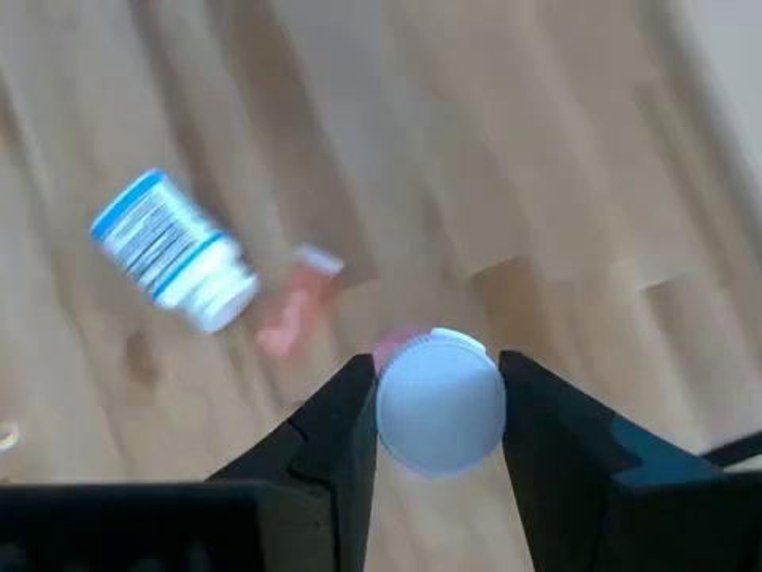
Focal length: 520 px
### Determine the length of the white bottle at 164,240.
around 0.086 metres

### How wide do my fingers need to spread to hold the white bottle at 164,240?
around 0.051 metres

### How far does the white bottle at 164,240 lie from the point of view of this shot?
around 0.266 metres

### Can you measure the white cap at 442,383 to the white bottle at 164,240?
around 0.216 metres

